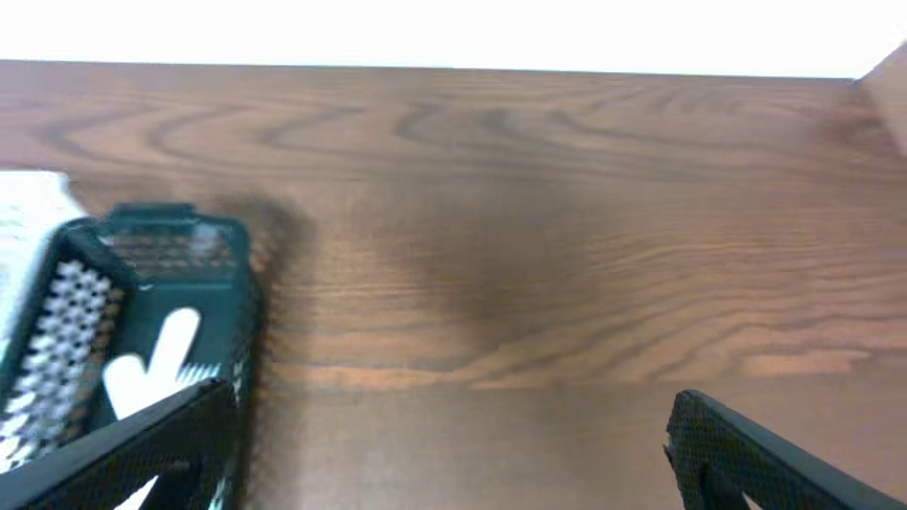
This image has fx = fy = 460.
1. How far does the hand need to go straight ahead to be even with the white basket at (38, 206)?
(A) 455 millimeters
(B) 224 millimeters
B
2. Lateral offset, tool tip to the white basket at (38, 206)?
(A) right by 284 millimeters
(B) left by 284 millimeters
B
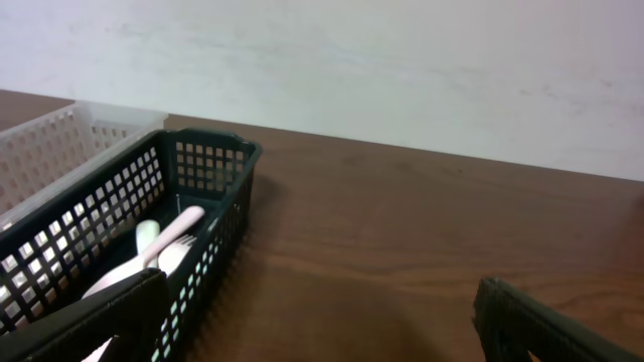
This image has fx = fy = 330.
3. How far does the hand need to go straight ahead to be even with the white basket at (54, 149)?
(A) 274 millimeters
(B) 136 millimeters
A
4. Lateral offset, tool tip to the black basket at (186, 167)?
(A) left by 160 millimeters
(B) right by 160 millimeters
A
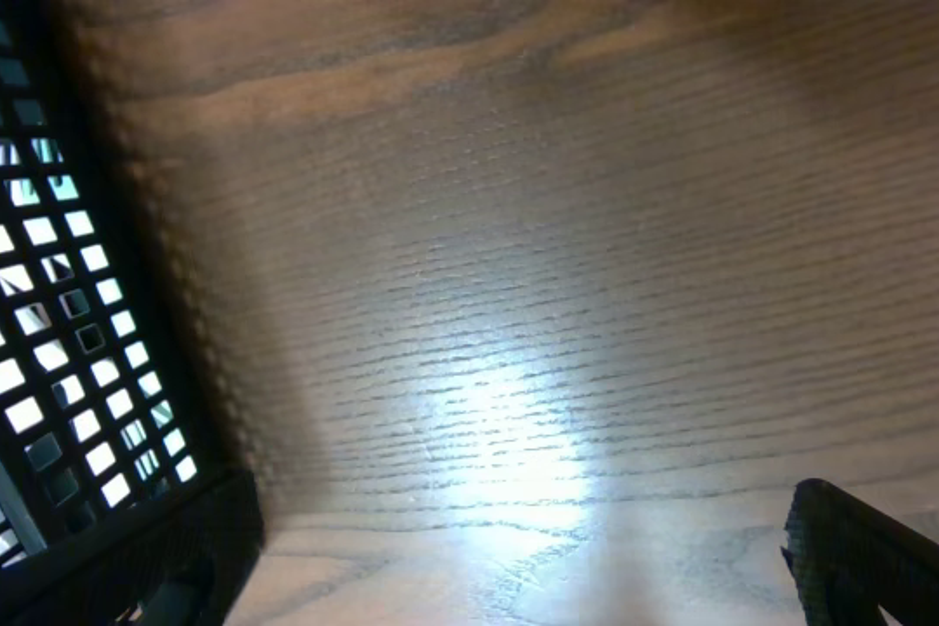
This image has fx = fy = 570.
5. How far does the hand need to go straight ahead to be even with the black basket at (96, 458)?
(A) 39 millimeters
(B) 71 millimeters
B
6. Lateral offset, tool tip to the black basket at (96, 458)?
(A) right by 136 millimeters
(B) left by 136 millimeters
B
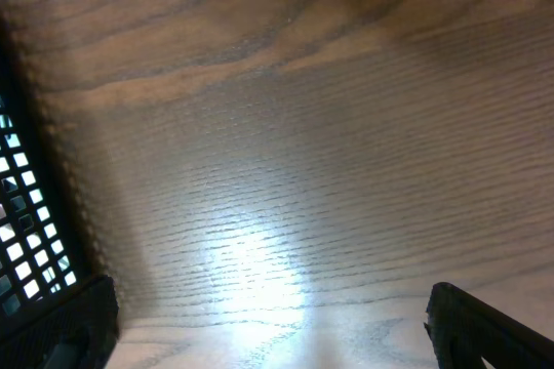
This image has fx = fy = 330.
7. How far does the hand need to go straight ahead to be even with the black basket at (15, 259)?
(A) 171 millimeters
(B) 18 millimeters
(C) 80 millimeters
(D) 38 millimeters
C
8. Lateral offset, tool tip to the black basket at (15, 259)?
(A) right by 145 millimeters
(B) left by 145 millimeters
B
